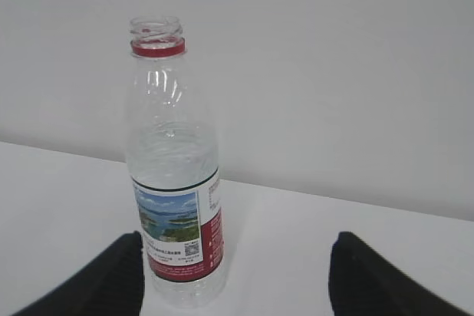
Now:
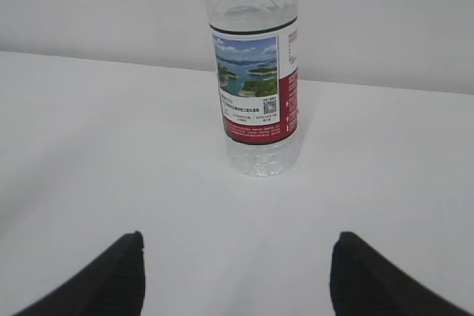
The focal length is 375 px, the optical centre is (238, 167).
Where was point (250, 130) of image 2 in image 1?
[172, 270]
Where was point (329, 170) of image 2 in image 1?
[255, 299]
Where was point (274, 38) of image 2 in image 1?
[194, 193]
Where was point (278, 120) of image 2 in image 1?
[201, 259]
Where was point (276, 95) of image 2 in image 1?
[198, 239]
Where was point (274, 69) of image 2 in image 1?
[195, 218]
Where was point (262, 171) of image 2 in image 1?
[187, 303]
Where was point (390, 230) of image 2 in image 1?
out of view
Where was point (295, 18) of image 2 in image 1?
[215, 171]
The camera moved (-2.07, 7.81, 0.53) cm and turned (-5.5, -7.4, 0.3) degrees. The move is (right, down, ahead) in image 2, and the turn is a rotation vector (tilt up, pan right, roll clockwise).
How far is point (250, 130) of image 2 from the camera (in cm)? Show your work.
Match in image 1: (172, 270)
Lens distortion: small
With the camera's turn undone = (172, 270) rotated by (5.5, 7.4, -0.3) degrees = (222, 231)
Parallax in y = 231 − 130 = 101 px
Pixels from centre = 231 − 167 = 64 px
Depth = (focal length × move down − pixels from centre × move ahead) / parallax = (375 × 7.81 − 64 × 0.53) / 101 = (2928.75 − 33.92) / 101 = 2894.83 / 101 = 28.7 cm
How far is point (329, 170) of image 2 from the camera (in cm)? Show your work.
Match in image 1: (255, 299)
Lens distortion: small
With the camera's turn undone = (255, 299) rotated by (5.5, 7.4, -0.3) degrees = (304, 261)
Parallax in y = 261 − 170 = 91 px
Pixels from centre = 261 − 167 = 94 px
Depth = (focal length × move down − pixels from centre × move ahead) / parallax = (375 × 7.81 − 94 × 0.53) / 91 = (2928.75 − 49.82) / 91 = 2878.93 / 91 = 31.6 cm
